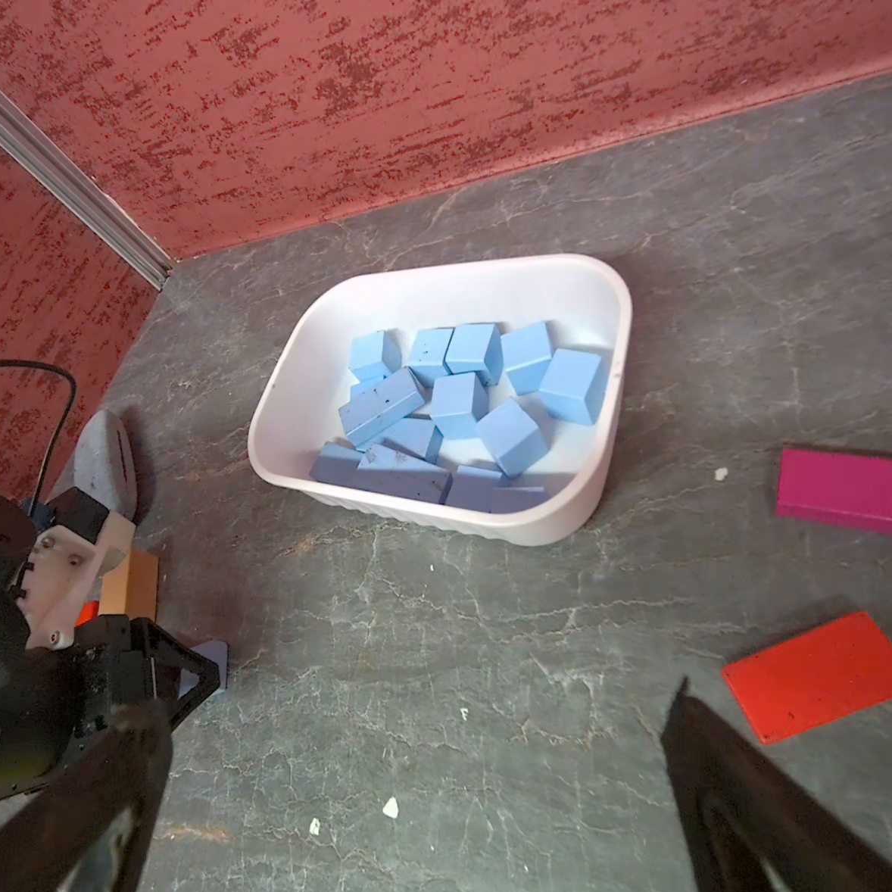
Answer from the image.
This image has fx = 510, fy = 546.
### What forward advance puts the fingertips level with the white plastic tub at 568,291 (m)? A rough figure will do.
about 0.26 m

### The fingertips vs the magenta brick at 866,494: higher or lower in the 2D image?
lower

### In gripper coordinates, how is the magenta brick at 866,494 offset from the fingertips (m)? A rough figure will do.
right 0.20 m, then down 0.03 m, then forward 0.13 m

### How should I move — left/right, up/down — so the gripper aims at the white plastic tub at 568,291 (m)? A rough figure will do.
right 0.10 m, then up 0.03 m

